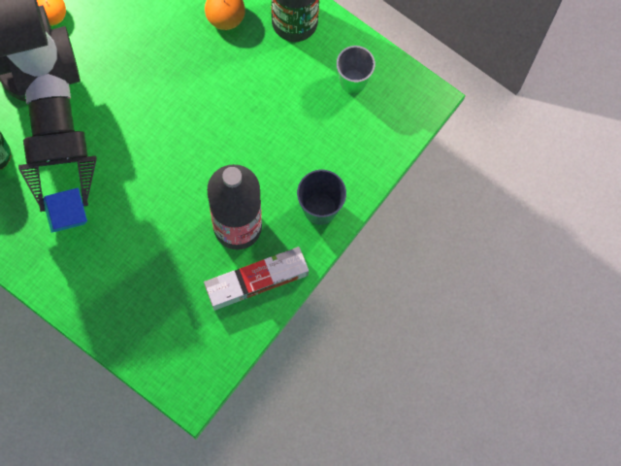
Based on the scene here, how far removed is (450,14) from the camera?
3.295 meters

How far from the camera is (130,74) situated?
263.5cm

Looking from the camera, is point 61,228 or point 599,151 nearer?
point 61,228

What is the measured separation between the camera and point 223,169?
2327 mm

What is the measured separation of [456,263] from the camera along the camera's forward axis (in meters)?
3.323

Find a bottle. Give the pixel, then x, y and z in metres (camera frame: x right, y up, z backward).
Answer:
(235, 206), at (-0.123, 0.043, -2.314)

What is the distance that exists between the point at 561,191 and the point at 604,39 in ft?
1.341

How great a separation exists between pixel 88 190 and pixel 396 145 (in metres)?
0.567

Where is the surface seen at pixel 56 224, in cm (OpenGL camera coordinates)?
(-43.5, 1.4, -243.7)

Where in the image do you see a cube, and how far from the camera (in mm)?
(64, 210), 2443 mm

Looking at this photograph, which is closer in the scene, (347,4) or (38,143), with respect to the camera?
(38,143)

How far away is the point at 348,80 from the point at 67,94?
0.498 meters

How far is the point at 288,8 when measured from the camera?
8.243 feet

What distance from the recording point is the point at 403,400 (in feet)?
10.626

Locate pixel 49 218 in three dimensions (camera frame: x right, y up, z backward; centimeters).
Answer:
(-44.9, 2.4, -244.5)

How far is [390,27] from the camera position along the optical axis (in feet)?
11.387

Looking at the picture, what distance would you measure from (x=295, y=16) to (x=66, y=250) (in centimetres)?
58.7

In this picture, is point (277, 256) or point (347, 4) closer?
point (277, 256)

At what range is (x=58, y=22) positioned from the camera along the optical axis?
103.78 inches
